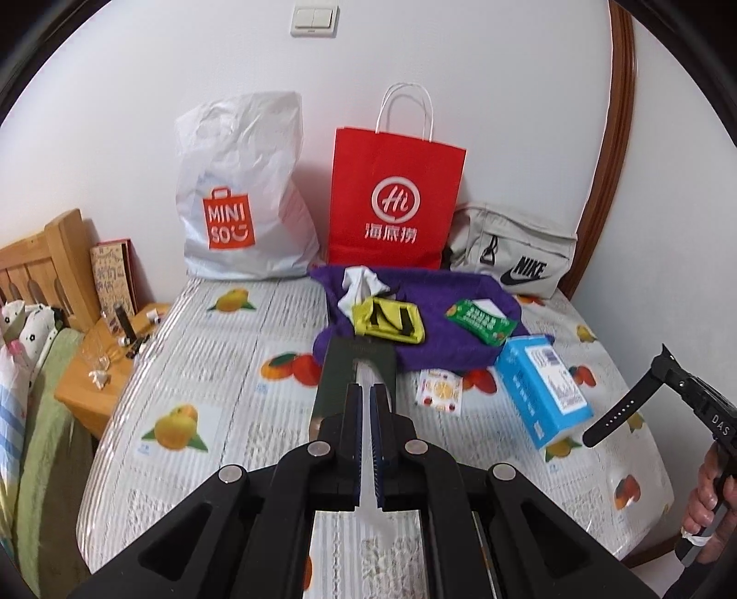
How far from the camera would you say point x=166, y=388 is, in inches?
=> 11.6 in.
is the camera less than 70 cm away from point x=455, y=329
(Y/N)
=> Y.
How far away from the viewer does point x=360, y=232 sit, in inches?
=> 20.1 in.
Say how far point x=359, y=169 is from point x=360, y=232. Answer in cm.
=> 12.1 cm.
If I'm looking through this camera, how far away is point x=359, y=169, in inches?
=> 17.0 in.
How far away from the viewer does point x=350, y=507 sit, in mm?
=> 66 mm.
